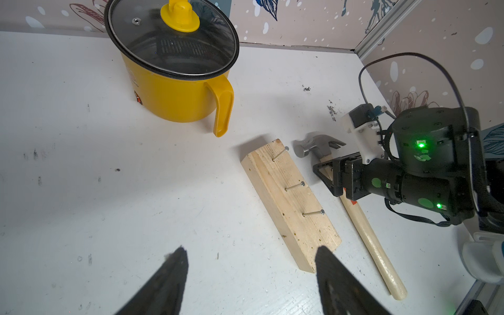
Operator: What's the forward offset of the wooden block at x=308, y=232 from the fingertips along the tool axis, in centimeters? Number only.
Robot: 14.1
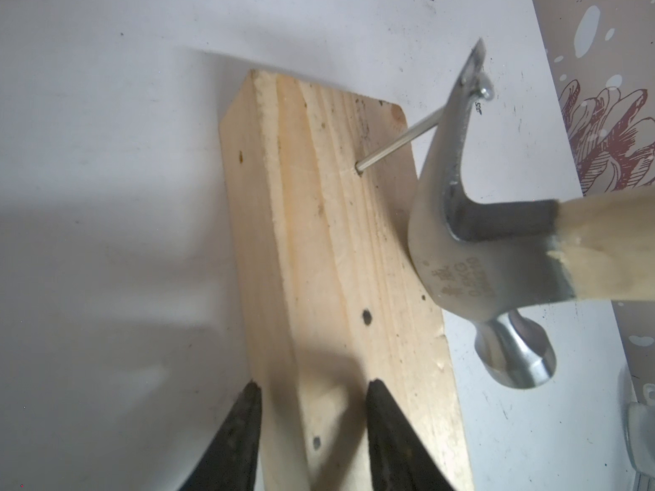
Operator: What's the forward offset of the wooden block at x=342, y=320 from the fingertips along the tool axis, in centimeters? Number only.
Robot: 1.1
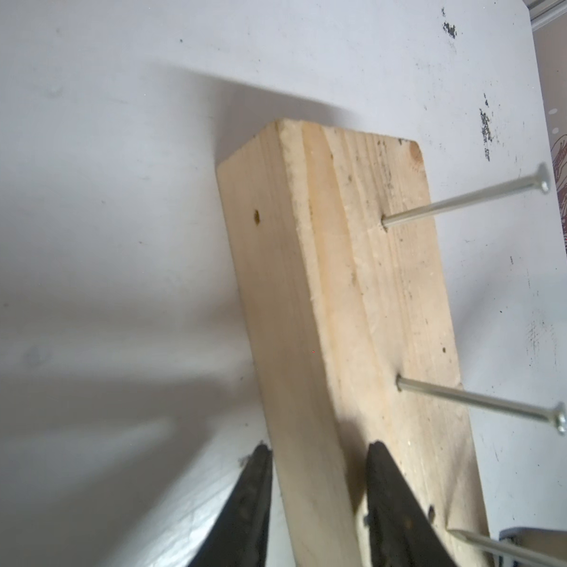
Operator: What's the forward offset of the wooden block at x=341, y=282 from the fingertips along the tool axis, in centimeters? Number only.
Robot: 2.0
